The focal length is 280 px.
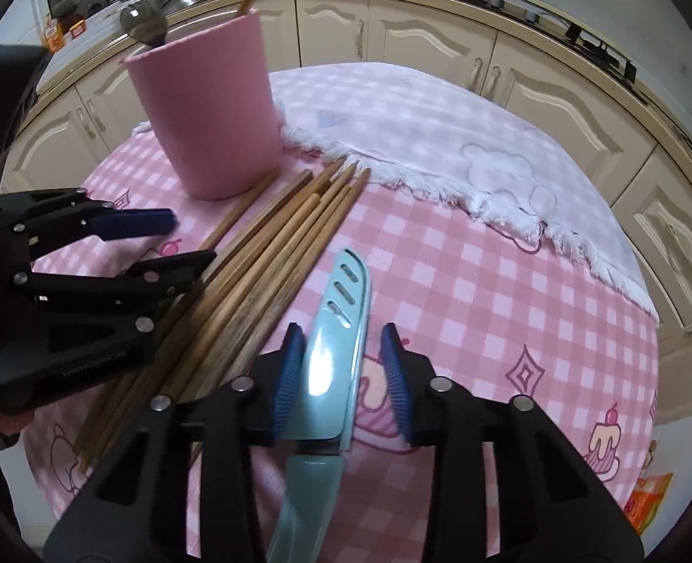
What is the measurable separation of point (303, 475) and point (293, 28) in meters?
1.27

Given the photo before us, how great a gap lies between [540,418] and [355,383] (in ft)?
0.24

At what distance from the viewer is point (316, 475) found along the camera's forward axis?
86 millimetres

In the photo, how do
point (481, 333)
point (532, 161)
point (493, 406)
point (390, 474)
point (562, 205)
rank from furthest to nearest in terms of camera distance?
1. point (532, 161)
2. point (562, 205)
3. point (481, 333)
4. point (390, 474)
5. point (493, 406)

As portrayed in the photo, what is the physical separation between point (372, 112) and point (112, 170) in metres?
0.26

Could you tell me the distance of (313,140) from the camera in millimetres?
176

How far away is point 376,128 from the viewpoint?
0.632 ft

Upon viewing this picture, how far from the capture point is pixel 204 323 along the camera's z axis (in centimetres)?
12.4

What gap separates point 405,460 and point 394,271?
9.4 cm

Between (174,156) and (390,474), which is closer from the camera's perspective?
(390,474)

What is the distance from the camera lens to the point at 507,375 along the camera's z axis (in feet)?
0.39

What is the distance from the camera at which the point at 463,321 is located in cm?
13.1

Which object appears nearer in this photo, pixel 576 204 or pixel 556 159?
pixel 576 204

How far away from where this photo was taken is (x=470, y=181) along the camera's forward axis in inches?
6.65

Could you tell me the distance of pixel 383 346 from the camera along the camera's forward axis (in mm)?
118

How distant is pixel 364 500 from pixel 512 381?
0.09 metres

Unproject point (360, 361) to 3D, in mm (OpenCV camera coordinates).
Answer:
(6, 34, 116)

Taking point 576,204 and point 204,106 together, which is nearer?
point 204,106

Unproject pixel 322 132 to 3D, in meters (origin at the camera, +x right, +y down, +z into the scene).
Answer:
(-0.017, -0.110, 0.186)

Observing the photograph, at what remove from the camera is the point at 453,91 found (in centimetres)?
23.1

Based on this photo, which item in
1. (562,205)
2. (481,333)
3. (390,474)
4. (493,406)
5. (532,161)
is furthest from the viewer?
(532,161)

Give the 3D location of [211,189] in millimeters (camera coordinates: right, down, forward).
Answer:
(-86, -58, 158)

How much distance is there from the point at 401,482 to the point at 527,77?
68.1cm
